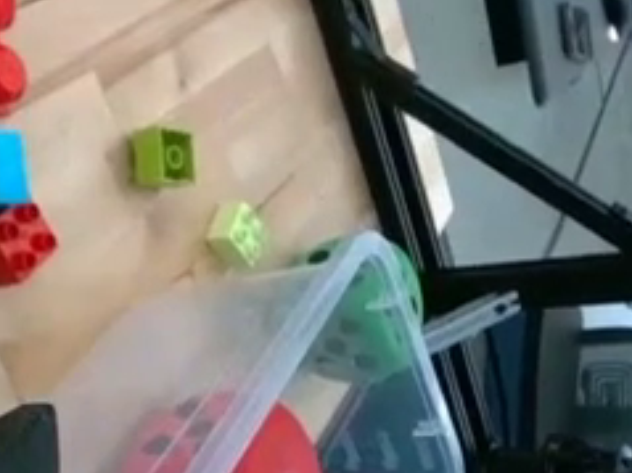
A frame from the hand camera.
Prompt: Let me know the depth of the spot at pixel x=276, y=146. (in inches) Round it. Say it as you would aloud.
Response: Twenty-five inches

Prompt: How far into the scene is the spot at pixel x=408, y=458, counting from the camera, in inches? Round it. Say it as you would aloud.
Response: Nineteen inches

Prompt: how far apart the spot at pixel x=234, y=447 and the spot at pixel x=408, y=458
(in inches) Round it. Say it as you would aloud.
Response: Eight inches

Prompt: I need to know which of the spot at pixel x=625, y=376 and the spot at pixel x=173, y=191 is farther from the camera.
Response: The spot at pixel x=625, y=376

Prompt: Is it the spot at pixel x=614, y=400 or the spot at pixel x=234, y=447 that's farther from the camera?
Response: The spot at pixel x=614, y=400

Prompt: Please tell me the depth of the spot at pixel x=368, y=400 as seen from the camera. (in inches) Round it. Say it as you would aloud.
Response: Nineteen inches

